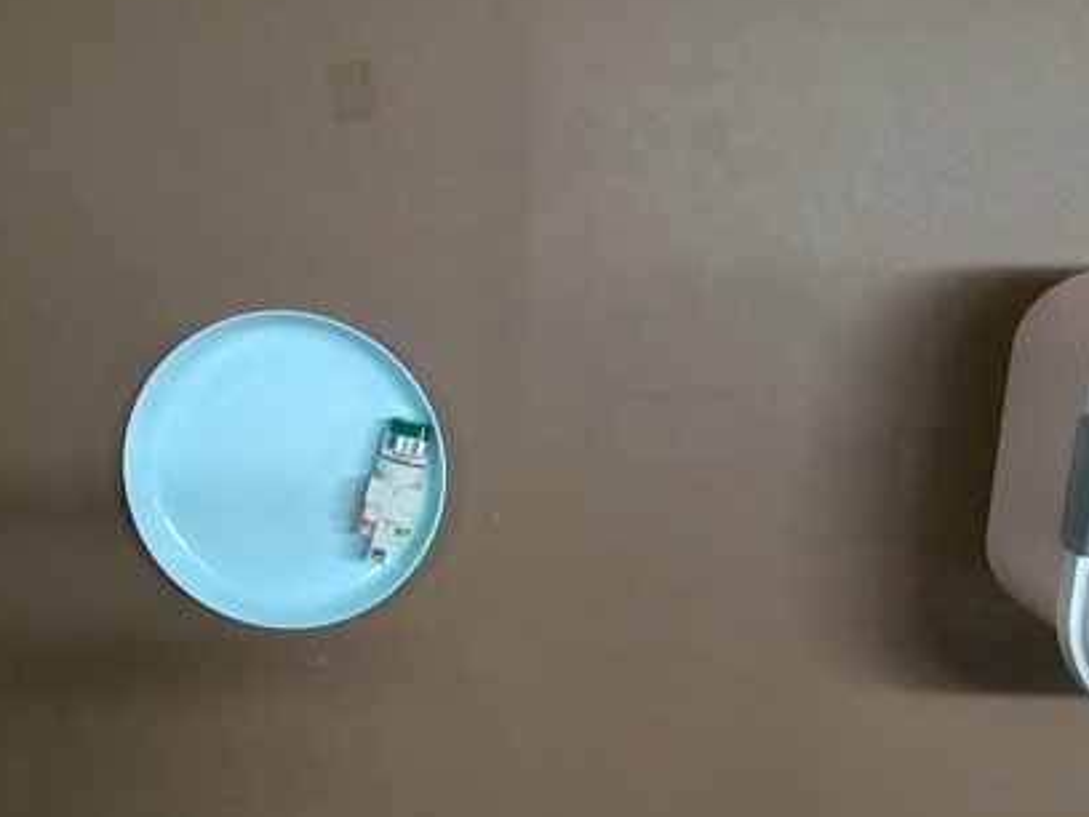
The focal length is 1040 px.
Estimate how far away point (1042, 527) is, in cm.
51.8
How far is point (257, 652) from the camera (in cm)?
63.4
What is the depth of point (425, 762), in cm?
65.0
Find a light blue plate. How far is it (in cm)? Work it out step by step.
Position in the image: (252, 439)
Edges: (170, 355), (399, 583)
Span in the image = √((399 - 170)² + (583 - 355)²) = 323 px
Physical span ≈ 18.5 cm
Depth = focal length × physical span / span in the image = 1040 × 18.5 / 323 = 59.6 cm
